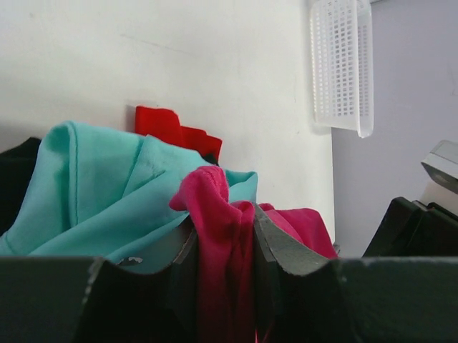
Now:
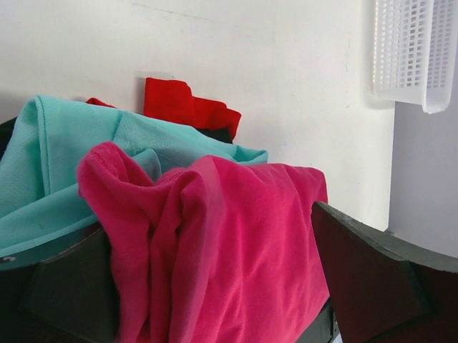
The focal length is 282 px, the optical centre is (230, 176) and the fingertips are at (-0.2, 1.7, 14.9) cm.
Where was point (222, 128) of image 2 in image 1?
[208, 154]
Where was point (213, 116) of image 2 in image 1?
[197, 142]
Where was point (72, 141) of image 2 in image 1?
[100, 166]
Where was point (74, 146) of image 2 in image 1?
[102, 172]
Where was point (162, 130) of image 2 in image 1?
[177, 154]
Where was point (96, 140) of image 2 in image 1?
[122, 165]
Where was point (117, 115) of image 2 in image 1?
[138, 140]
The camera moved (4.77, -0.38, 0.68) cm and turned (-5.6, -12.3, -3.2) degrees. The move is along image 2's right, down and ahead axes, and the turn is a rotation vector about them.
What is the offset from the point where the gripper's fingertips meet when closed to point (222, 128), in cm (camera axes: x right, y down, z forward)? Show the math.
Match in image 1: (208, 154)
Lens distortion: small
Corrected for the turn = (208, 154) rotated by (5.6, 12.3, 3.2) degrees = (271, 126)
Disparity in x = 271 - 222 = 49 px
Pixels from centre = 271 - 230 = 41 px
Depth = (focal length · move right - pixels from centre · move ahead) / disparity = (282 · 4.77 - 41 · 0.68) / 49 = (1345.14 - 27.88) / 49 = 1317.26 / 49 = 26.9 cm
Right of the camera = (x - centre x) · depth / focal length = (222 - 230) · 26.9 / 282 = -0.8 cm
Down from the camera = (y - centre y) · depth / focal length = (128 - 176) · 26.9 / 282 = -4.6 cm
Offset = (right, down, depth) - fingertips = (-0.8, -4.6, 26.9) - (-0.2, 1.7, 14.9) = (-0.6, -6.3, 12.0) cm
Between the fingers? no
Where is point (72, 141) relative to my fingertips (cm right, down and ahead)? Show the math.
Match in image 1: (100, 166)
Lens distortion: small
Corrected for the turn = (100, 166) rotated by (5.6, 12.3, 3.2) degrees = (168, 135)
Disparity in x = 168 - 72 = 96 px
Pixels from centre = 168 - 230 = -62 px
Depth = (focal length · move right - pixels from centre · move ahead) / disparity = (282 · 4.77 - (-62) · 0.68) / 96 = (1345.14 - (-42.16)) / 96 = 1387.3 / 96 = 14.5 cm
Right of the camera = (x - centre x) · depth / focal length = (72 - 230) · 14.5 / 282 = -8.1 cm
Down from the camera = (y - centre y) · depth / focal length = (141 - 176) · 14.5 / 282 = -1.8 cm
Offset = (right, down, depth) - fingertips = (-8.1, -1.8, 14.5) - (-0.2, 1.7, 14.9) = (-7.9, -3.5, -0.4) cm
Between the fingers? no
